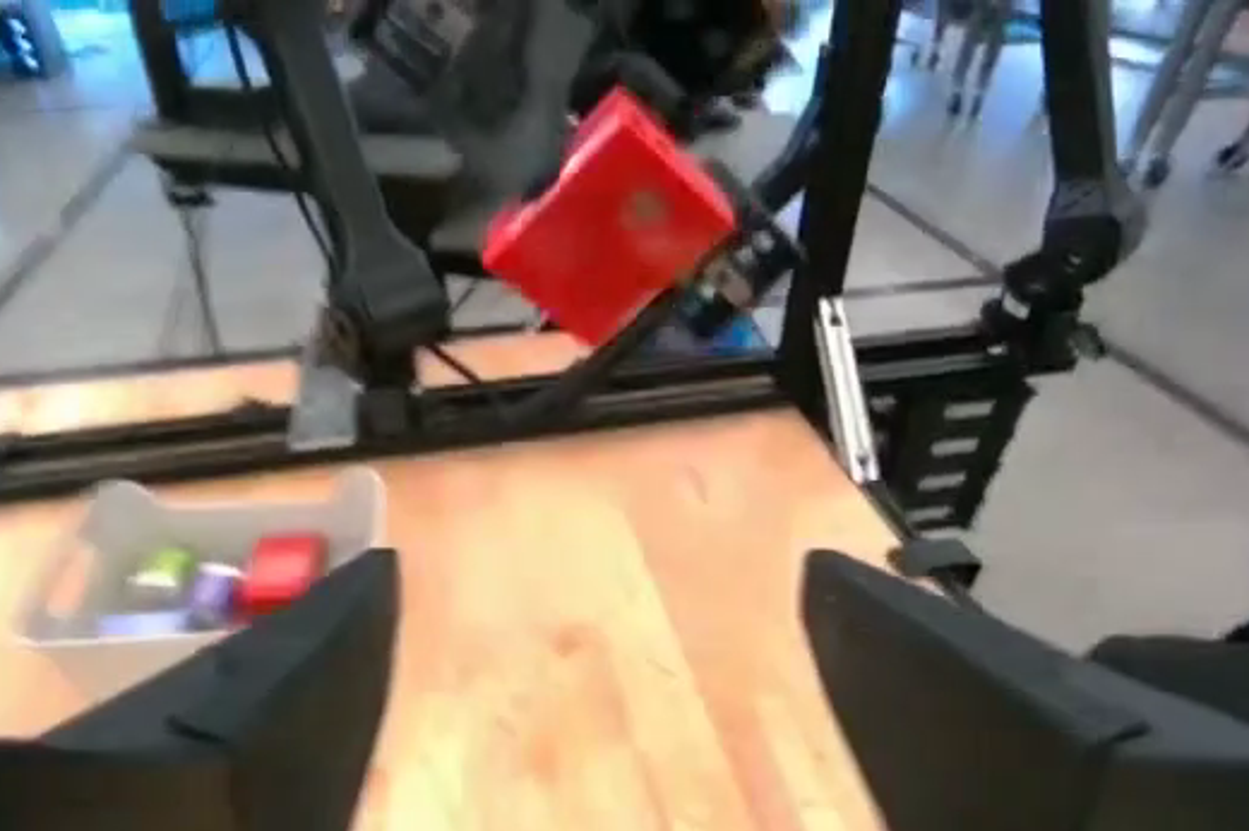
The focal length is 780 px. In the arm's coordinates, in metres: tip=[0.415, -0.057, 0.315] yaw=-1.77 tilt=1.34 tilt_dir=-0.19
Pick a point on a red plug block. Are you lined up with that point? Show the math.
Red plug block: at (284, 568)
Spot straight below the gripper: below the picture
Offset right in the picture ≈ -0.181 m
Offset up in the picture ≈ 0.300 m
Picture right, in the arm's axes = (cos(yaw), sin(yaw)) = (cos(-1.77), sin(-1.77)) = (-0.198, -0.980)
Picture up, in the arm's axes = (-sin(yaw), cos(yaw)) = (0.980, -0.198)
Move = offset right × picture right + offset up × picture up = -0.181 × (-0.198, -0.980) + 0.300 × (0.980, -0.198) = (0.330, 0.118) m
Target = tip + move = (0.415, -0.057) + (0.330, 0.118) = (0.745, 0.061) m
Distance to move = √(0.330² + 0.118²) = 0.350 m
Lined up (within 0.02 m)? 0.350 ≥ 0.02, so no
